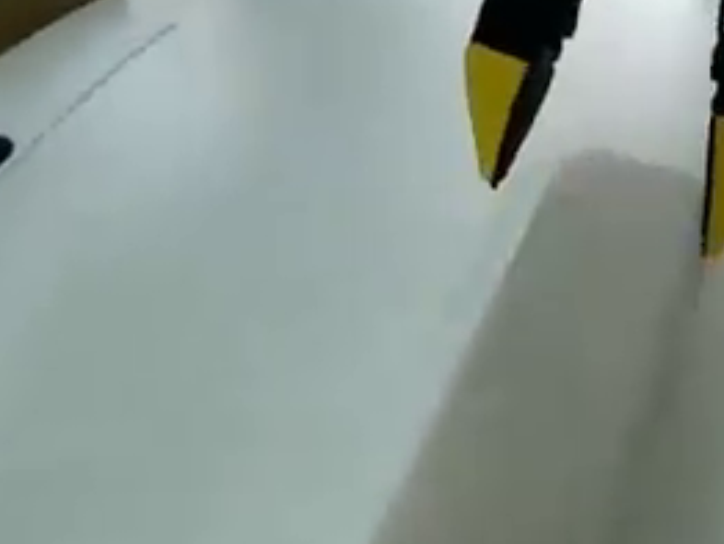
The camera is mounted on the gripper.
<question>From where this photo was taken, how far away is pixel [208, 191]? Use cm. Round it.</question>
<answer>Around 27 cm</answer>
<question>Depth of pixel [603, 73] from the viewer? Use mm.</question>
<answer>Around 308 mm</answer>
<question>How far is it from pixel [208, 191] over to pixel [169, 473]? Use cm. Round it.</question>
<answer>Around 14 cm</answer>
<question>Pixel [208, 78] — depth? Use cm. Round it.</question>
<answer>Around 37 cm</answer>
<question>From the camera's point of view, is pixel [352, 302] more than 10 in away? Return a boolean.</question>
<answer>False</answer>
